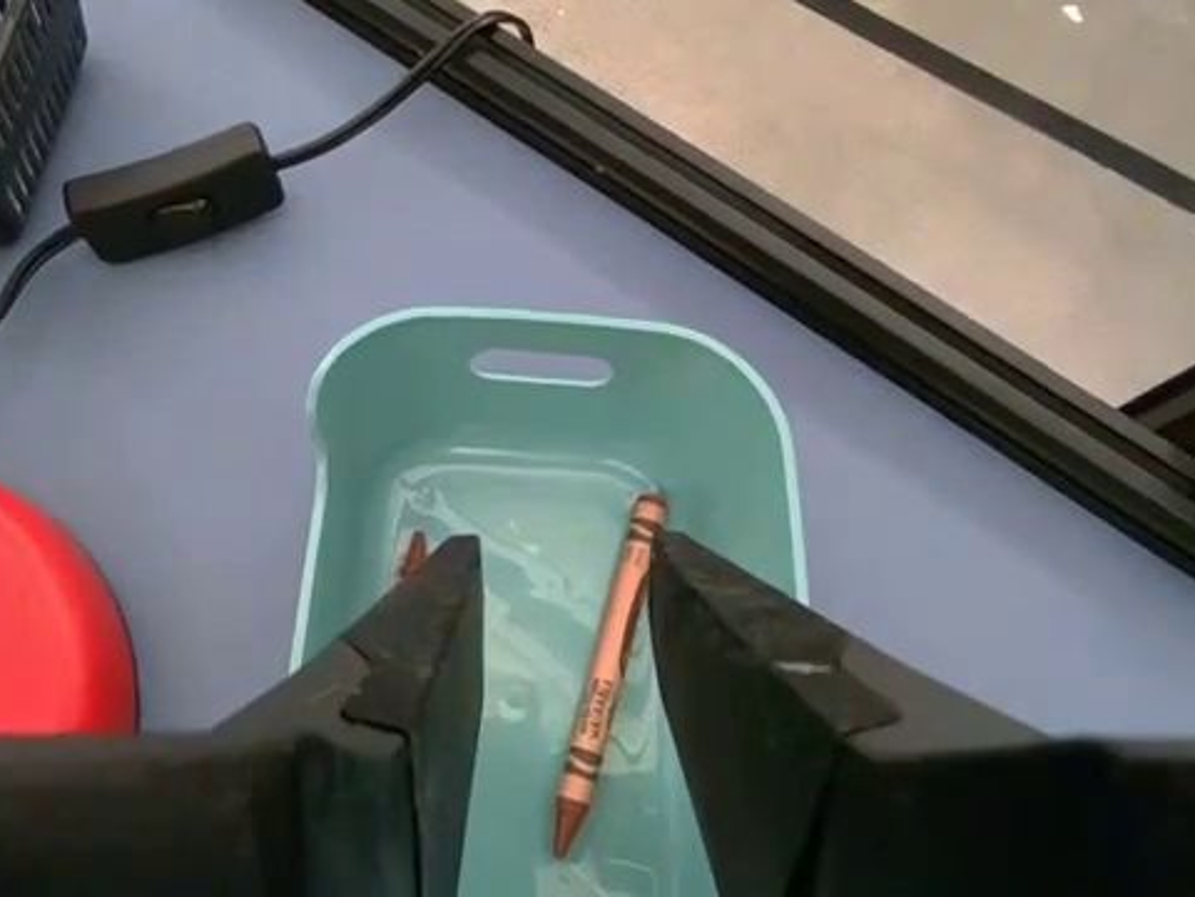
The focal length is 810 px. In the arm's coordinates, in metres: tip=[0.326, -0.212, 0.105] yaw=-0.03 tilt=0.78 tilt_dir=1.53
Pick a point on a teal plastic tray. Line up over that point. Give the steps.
Teal plastic tray: at (481, 439)
Spot straight below the gripper: (532, 693)
Offset right in the image ≈ -0.014 m
Offset up in the image ≈ 0.067 m
Image right, in the arm's axes = (cos(yaw), sin(yaw)) = (cos(-0.03), sin(-0.03)) = (1.000, -0.030)
Image up, in the arm's axes = (-sin(yaw), cos(yaw)) = (0.030, 1.000)
Move = offset right × image right + offset up × image up = -0.014 × (1.000, -0.030) + 0.067 × (0.030, 1.000) = (-0.012, 0.067) m
New position = tip + move = (0.326, -0.212) + (-0.012, 0.067) = (0.314, -0.145) m
Length of the move = √((-0.012)² + 0.067²) = 0.068 m
Lined up already (within 0.02 m)? 0.068 ≥ 0.02, so no
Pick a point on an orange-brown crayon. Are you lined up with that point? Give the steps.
Orange-brown crayon: at (648, 509)
Spot straight below the gripper: (532, 693)
Offset right in the image ≈ 0.032 m
Offset up in the image ≈ 0.047 m
Image right, in the arm's axes = (cos(yaw), sin(yaw)) = (cos(-0.03), sin(-0.03)) = (1.000, -0.030)
Image up, in the arm's axes = (-sin(yaw), cos(yaw)) = (0.030, 1.000)
Move = offset right × image right + offset up × image up = 0.032 × (1.000, -0.030) + 0.047 × (0.030, 1.000) = (0.033, 0.046) m
New position = tip + move = (0.326, -0.212) + (0.033, 0.046) = (0.359, -0.166) m
Length of the move = √(0.033² + 0.046²) = 0.057 m
Lined up (within 0.02 m)? 0.057 ≥ 0.02, so no
